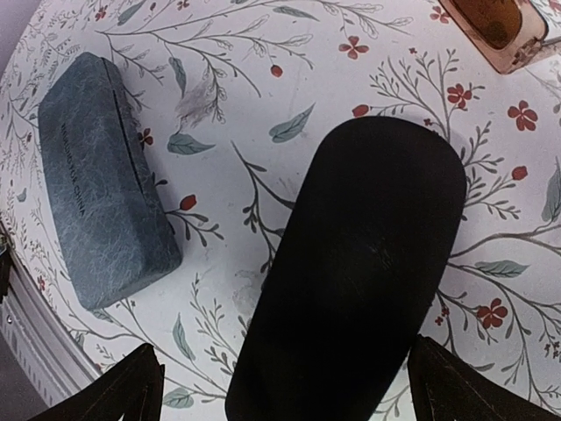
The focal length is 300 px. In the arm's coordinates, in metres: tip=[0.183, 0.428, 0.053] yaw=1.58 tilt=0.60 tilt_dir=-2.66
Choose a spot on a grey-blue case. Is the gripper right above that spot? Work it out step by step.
Grey-blue case: pixel (119, 247)
Spot straight below the gripper: (295, 349)
Offset right in the image ~ -0.083 m
Offset up in the image ~ 0.039 m
Image right, in the arm's axes = (cos(yaw), sin(yaw)) = (cos(1.58), sin(1.58)) = (-0.009, 1.000)
Image up, in the arm's axes = (-sin(yaw), cos(yaw)) = (-1.000, -0.009)
Move = offset right * image right + offset up * image up = -0.083 * (-0.009, 1.000) + 0.039 * (-1.000, -0.009) = (-0.038, -0.083) m
Goal = tip + move = (0.183, 0.428) + (-0.038, -0.083) = (0.145, 0.345) m
Distance to move = sqrt((-0.038)**2 + (-0.083)**2) = 0.091 m
Lined up (within 0.02 m)? 0.091 >= 0.02, so no
